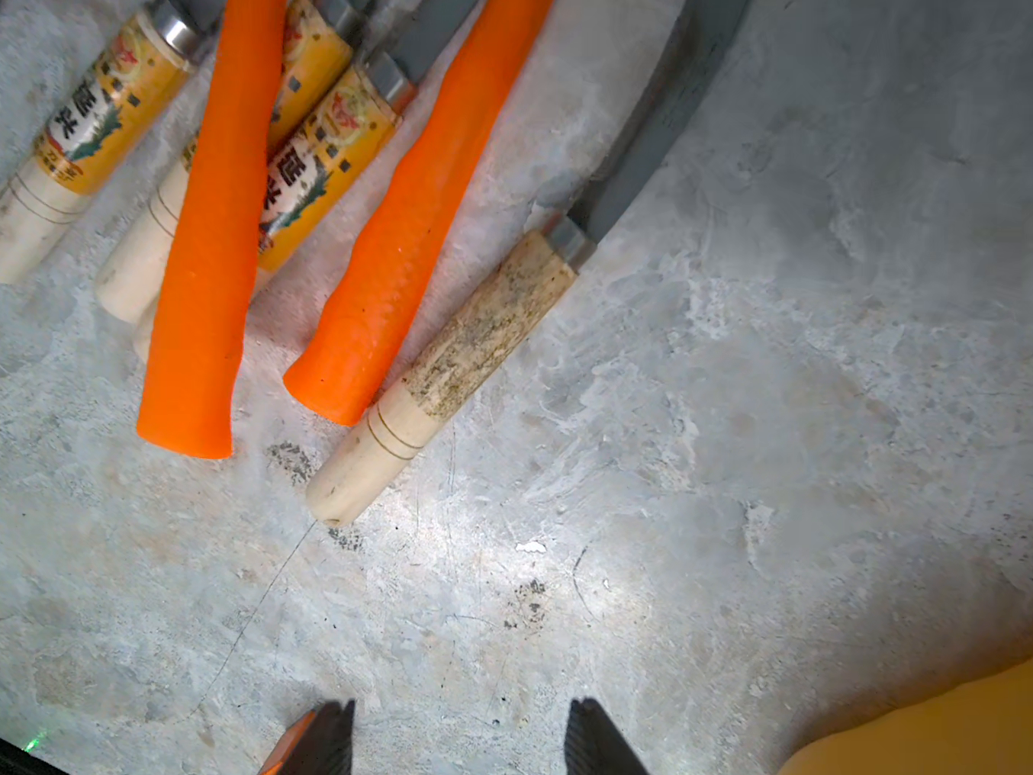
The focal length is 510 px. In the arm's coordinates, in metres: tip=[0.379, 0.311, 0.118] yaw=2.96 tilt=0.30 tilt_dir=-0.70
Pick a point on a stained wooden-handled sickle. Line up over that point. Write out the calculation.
Stained wooden-handled sickle: at (458, 363)
Where the gripper would land: (529, 484)
Error right in the image ≈ -0.022 m
Error up in the image ≈ 0.047 m
Image right, in the arm's axes = (cos(yaw), sin(yaw)) = (cos(2.96), sin(2.96)) = (-0.984, 0.181)
Image up, in the arm's axes = (-sin(yaw), cos(yaw)) = (-0.181, -0.984)
Move = error right * image right + error up * image up = -0.022 * (-0.984, 0.181) + 0.047 * (-0.181, -0.984) = (0.013, -0.050) m
New position = tip + move = (0.379, 0.311) + (0.013, -0.050) = (0.392, 0.261) m
Length of the move = sqrt(0.013^2 + (-0.050)^2) = 0.052 m
Lined up before moving (within 0.02 m)? 0.052 >= 0.02, so no
